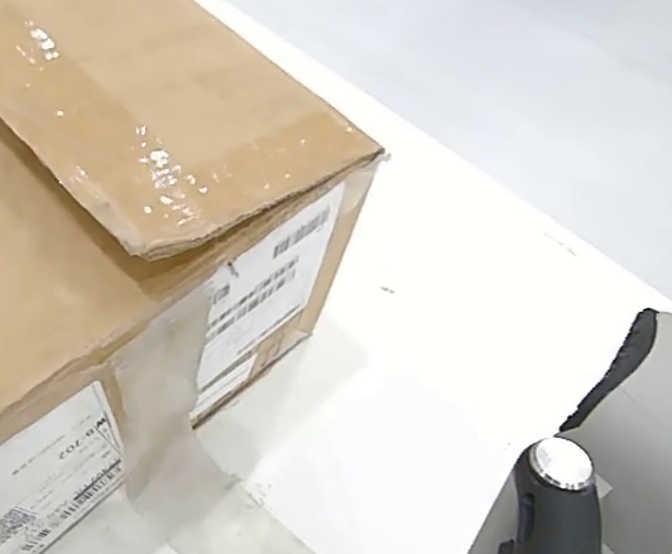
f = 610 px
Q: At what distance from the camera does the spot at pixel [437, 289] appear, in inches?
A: Depth: 16.7 inches.
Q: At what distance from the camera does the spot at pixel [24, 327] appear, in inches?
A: Depth: 7.2 inches.
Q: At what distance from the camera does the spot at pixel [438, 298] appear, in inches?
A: Depth: 16.5 inches.
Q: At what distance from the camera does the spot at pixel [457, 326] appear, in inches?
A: Depth: 16.1 inches.
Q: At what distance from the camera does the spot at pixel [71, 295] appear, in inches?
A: Depth: 7.6 inches.
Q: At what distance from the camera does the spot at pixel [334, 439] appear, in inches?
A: Depth: 13.7 inches.
